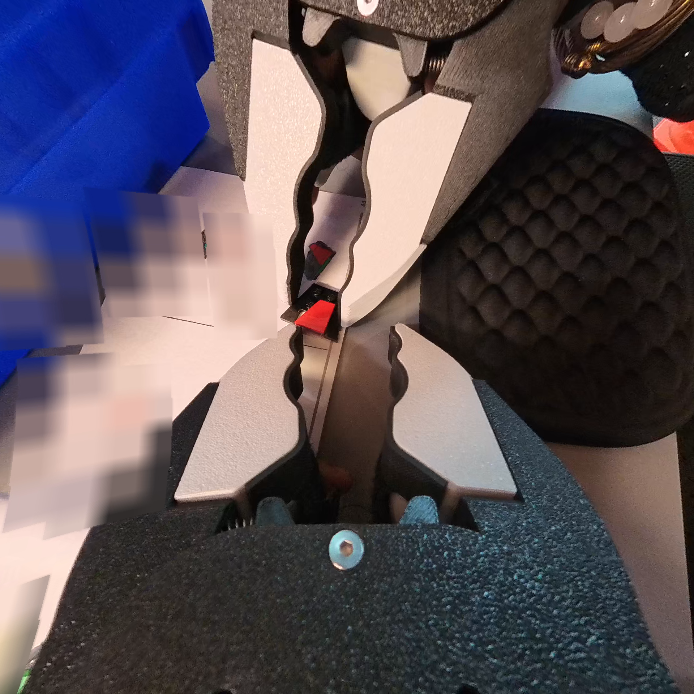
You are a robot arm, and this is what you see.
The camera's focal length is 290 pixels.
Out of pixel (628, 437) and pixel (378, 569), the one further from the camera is pixel (628, 437).
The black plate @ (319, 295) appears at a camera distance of 15.0 centimeters.
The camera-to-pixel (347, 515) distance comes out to 12.8 centimeters.
